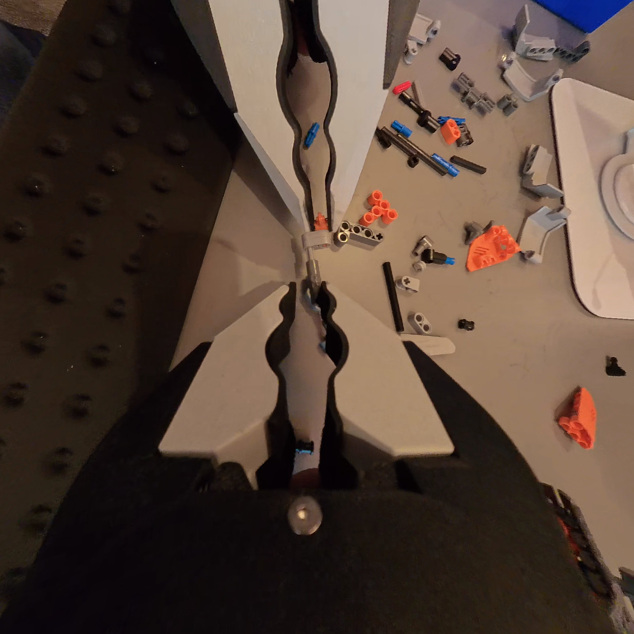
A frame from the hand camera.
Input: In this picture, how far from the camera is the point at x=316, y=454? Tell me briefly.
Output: Roughly 16.9 cm from the viewpoint.
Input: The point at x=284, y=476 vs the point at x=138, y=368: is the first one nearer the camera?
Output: no
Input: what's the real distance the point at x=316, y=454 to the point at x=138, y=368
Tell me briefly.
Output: About 10.5 cm, straight-line.
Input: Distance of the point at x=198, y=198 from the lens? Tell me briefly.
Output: About 15.0 cm.
